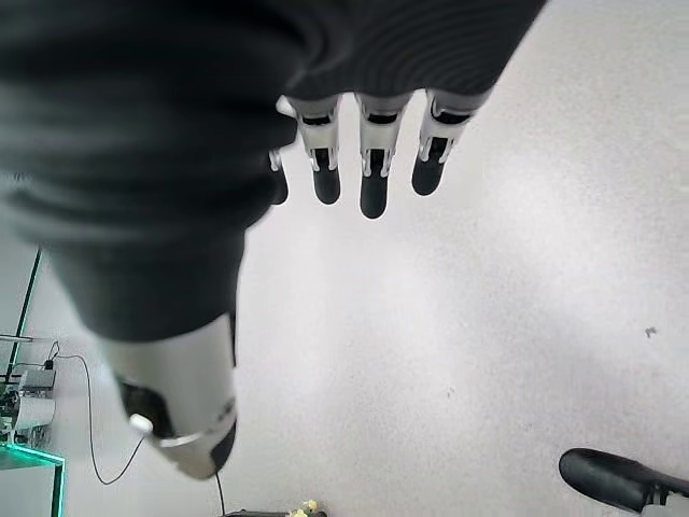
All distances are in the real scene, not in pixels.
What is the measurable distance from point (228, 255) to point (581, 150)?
2.025ft

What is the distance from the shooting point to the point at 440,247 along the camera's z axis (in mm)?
617

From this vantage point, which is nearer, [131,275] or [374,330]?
[131,275]

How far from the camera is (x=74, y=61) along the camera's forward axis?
44 mm

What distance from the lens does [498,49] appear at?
7.6 centimetres

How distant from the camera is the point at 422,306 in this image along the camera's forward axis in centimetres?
61.4

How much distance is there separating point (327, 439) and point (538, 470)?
368mm

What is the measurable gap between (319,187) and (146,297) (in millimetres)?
140

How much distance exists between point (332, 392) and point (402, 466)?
19.2cm

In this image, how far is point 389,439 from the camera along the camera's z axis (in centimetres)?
59.6

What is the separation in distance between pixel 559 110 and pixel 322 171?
21.89 inches

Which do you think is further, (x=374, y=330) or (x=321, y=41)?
(x=374, y=330)

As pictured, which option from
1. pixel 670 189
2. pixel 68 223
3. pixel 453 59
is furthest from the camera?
pixel 670 189

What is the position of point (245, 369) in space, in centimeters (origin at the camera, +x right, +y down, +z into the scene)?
(-22.2, 25.3, 90.6)

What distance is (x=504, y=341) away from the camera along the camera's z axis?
0.516 meters

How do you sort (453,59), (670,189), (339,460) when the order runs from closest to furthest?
(453,59), (670,189), (339,460)

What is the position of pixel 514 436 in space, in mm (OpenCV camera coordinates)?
(261, 228, 481)

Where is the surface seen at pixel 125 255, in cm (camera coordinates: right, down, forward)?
(-3.4, -0.3, 5.7)

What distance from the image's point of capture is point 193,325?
0.067 metres

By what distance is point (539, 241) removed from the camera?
0.515 m

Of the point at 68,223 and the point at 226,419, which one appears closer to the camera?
the point at 68,223

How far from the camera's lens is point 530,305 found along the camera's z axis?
505 millimetres

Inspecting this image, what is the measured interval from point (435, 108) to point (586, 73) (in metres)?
0.605
